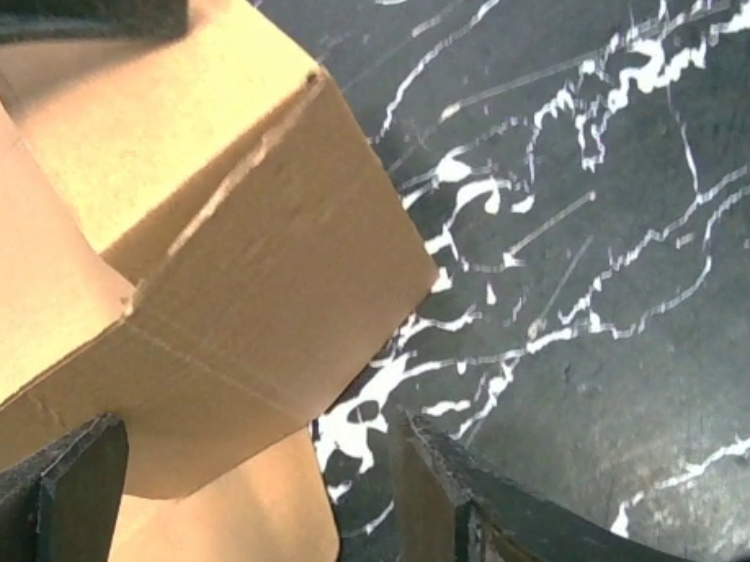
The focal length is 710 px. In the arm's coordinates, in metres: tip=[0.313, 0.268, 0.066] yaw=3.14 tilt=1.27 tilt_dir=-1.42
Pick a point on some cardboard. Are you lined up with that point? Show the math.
Cardboard: at (165, 268)
Where the gripper would land, going straight down: (342, 470)
Offset right in the picture ≈ 0.002 m
Offset up in the picture ≈ 0.020 m
Picture right, in the arm's axes = (cos(yaw), sin(yaw)) = (cos(3.14), sin(3.14)) = (-1.000, 0.002)
Picture up, in the arm's axes = (-sin(yaw), cos(yaw)) = (-0.002, -1.000)
Move = offset right · picture right + offset up · picture up = 0.002 · (-1.000, 0.002) + 0.020 · (-0.002, -1.000) = (-0.002, -0.020) m
New position = tip + move = (0.313, 0.268) + (-0.002, -0.020) = (0.311, 0.248) m
Distance to move = √((-0.002)² + (-0.020)²) = 0.02010 m
Lined up (within 0.02 m)? 0.02010 ≥ 0.02, so no
